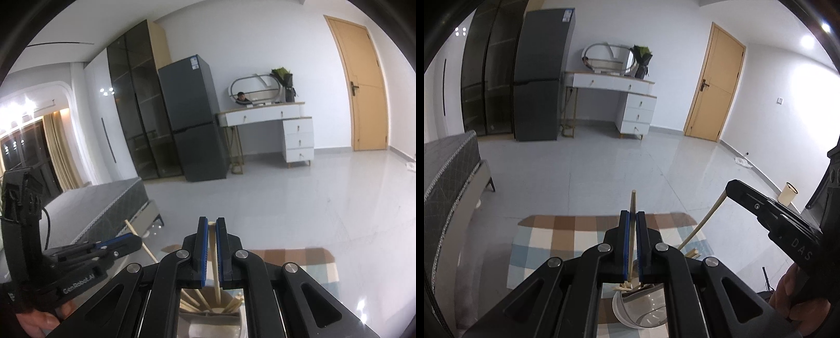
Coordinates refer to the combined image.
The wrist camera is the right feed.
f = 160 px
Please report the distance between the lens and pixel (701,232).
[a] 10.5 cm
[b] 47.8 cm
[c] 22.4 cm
[b]

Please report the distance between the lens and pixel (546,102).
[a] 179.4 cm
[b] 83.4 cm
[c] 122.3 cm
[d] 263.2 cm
[c]

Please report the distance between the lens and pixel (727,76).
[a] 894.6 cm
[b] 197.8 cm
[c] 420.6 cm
[b]

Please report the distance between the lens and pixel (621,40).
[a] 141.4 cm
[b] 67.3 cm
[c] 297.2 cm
[a]

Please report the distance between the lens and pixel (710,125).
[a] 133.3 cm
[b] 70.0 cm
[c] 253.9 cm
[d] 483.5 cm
[c]

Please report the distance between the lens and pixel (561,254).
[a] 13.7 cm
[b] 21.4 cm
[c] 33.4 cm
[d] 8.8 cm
[c]

